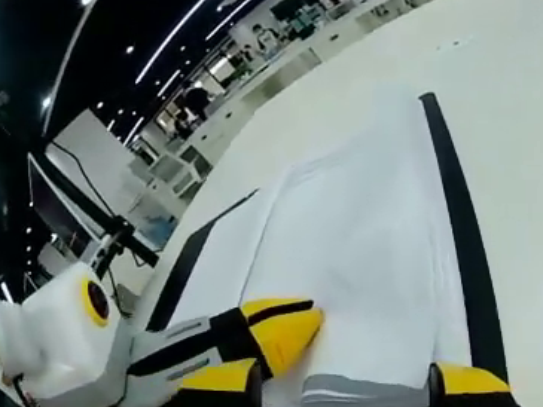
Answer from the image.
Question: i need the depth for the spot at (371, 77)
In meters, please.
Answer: about 0.50 meters

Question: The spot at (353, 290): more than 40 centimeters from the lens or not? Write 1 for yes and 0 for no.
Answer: 0

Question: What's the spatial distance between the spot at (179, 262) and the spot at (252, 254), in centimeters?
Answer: about 28 centimeters

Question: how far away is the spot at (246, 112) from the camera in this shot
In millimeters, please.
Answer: about 2647 millimeters

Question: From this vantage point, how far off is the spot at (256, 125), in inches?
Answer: about 37 inches

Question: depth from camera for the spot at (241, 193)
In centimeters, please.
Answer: about 53 centimeters

